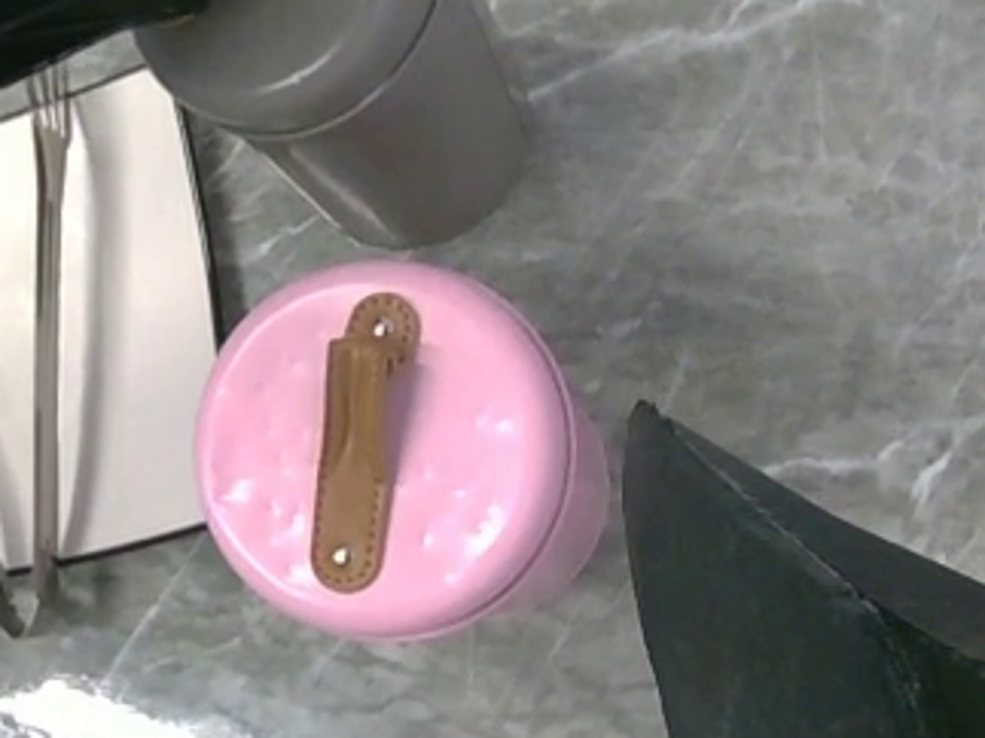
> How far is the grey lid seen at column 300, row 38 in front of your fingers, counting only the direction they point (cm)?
20.5 centimetres.
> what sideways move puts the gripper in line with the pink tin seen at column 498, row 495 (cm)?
For the pink tin seen at column 498, row 495: 5.0 centimetres to the right.
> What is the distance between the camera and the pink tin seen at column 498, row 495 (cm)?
It's 32.0 centimetres away.
